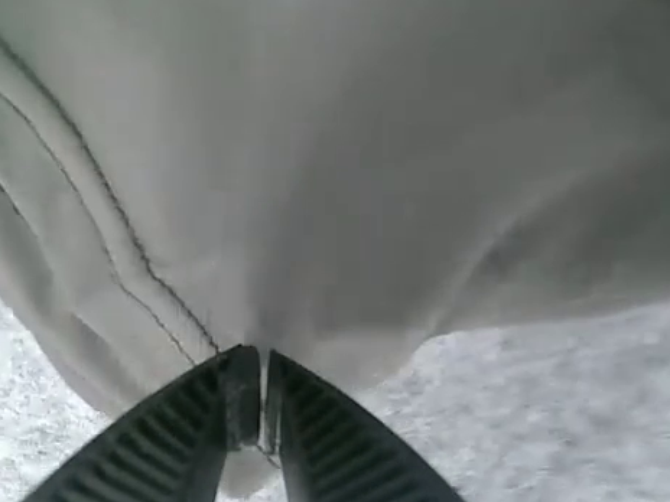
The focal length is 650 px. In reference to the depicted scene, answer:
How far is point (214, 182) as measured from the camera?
142 millimetres

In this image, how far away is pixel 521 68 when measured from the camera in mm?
128

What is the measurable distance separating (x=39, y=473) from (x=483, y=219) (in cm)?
16.5

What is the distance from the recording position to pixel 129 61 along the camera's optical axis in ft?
0.424

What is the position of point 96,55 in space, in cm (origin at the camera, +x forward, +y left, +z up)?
(12.9, 4.8, 3.9)

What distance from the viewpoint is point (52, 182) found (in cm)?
14.4

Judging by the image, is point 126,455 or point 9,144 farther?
point 9,144

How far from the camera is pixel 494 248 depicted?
14.8cm

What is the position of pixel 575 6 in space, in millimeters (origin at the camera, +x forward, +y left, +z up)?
(122, -44, 45)

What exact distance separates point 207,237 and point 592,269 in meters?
0.087

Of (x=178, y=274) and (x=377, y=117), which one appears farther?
(x=178, y=274)

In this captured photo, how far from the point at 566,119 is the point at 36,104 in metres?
0.109

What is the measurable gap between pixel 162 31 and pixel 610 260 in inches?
4.18

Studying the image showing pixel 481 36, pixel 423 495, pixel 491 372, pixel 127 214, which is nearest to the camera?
pixel 423 495

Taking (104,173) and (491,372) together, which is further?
(491,372)

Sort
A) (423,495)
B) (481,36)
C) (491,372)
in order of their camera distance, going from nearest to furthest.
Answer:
(423,495) → (481,36) → (491,372)

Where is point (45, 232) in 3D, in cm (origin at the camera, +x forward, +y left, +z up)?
(15.0, 6.8, 0.4)

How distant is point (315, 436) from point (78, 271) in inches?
3.16

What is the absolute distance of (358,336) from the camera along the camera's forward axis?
0.159m

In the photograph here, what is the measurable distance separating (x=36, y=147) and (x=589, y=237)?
0.122 metres

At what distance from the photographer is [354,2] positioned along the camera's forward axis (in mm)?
120

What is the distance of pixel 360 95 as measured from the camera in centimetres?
13.1

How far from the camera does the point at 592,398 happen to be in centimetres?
18.4
